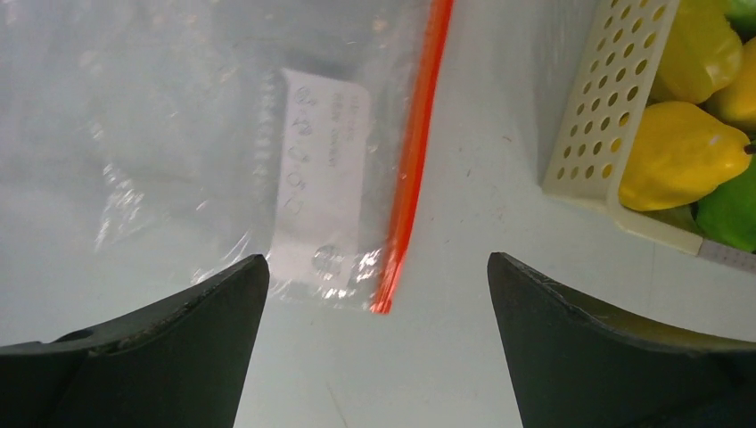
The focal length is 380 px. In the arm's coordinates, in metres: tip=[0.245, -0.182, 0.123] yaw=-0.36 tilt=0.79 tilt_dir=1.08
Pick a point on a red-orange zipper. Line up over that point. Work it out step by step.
Red-orange zipper: at (418, 124)
Spot straight below the gripper: (355, 227)
Error right in the picture ~ 0.043 m
Error up in the picture ~ 0.071 m
Picture right, in the arm's axes = (cos(yaw), sin(yaw)) = (cos(-0.36), sin(-0.36)) = (0.936, -0.352)
Picture up, in the arm's axes = (-sin(yaw), cos(yaw)) = (0.352, 0.936)
Move = error right * picture right + error up * picture up = 0.043 * (0.936, -0.352) + 0.071 * (0.352, 0.936) = (0.065, 0.051) m
Goal = tip + move = (0.245, -0.182) + (0.065, 0.051) = (0.310, -0.131) m
Length of the move = sqrt(0.065**2 + 0.051**2) = 0.083 m
Lined up already (within 0.02 m)? 0.083 >= 0.02, so no
